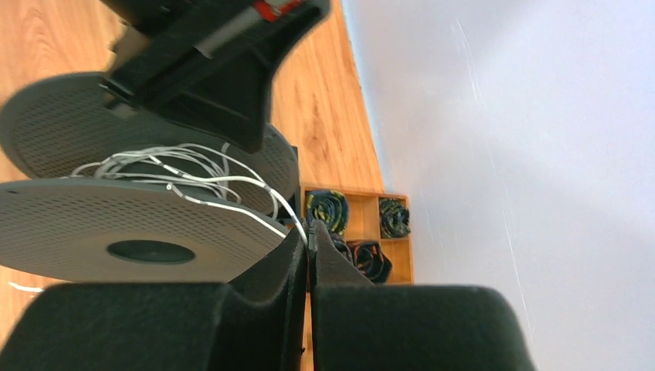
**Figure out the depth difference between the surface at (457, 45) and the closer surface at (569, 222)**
The gap is 9.2 cm.

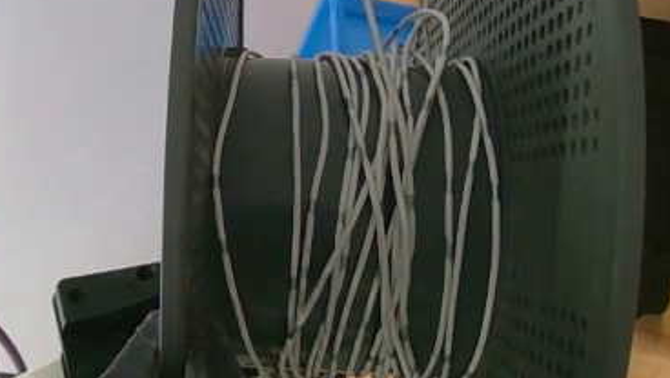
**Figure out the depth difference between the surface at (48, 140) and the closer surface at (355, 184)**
The gap is 71.0 cm.

